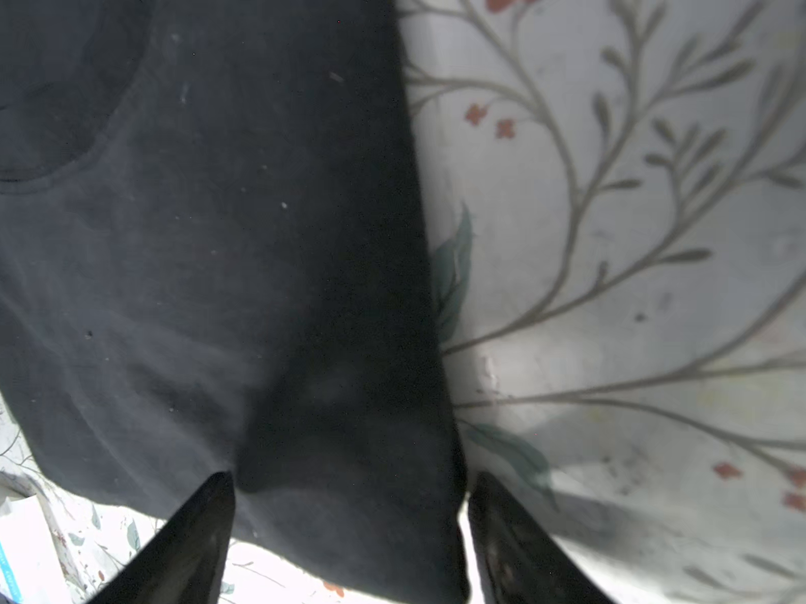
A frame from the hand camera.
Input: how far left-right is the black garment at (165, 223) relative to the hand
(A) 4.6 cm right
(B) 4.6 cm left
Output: (B)
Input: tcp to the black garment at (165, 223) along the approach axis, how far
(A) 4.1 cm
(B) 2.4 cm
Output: (B)
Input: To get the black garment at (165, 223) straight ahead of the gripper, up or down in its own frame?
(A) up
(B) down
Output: (A)
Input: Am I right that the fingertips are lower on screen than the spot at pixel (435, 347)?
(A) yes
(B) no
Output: (A)
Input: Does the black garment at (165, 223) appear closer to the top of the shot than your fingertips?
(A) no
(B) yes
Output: (B)
